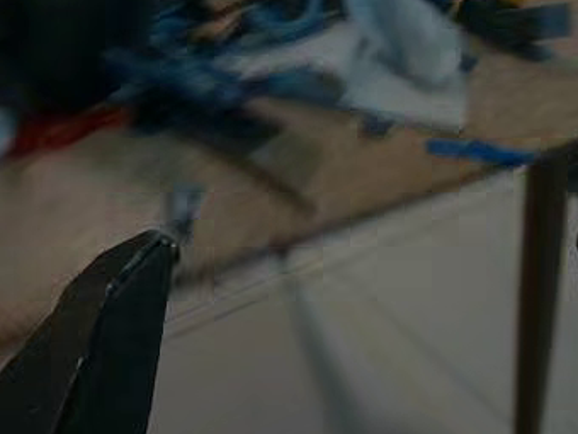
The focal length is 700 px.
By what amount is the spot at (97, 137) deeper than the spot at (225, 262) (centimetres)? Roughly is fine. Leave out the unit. 7
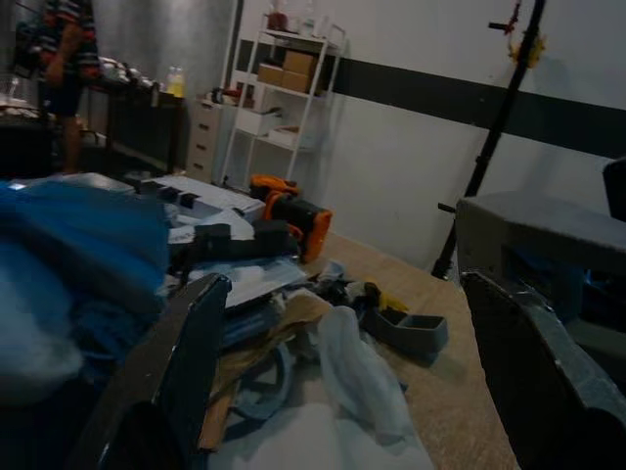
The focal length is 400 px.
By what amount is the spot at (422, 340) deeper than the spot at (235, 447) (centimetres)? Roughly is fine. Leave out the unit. 16
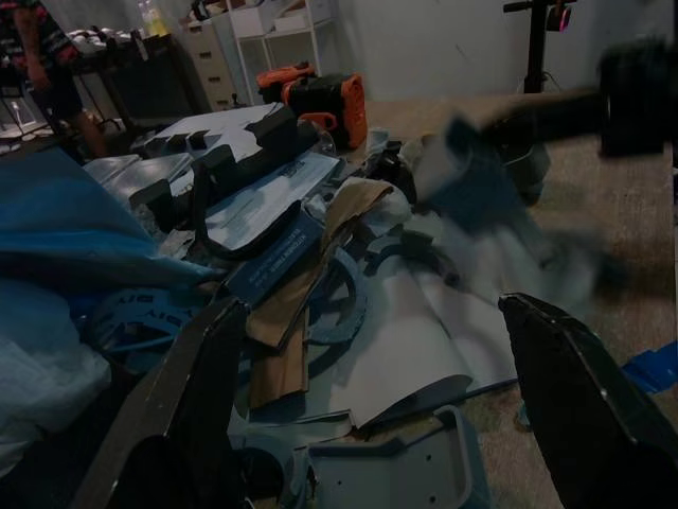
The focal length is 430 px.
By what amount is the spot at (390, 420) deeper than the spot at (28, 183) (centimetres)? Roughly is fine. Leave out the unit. 6
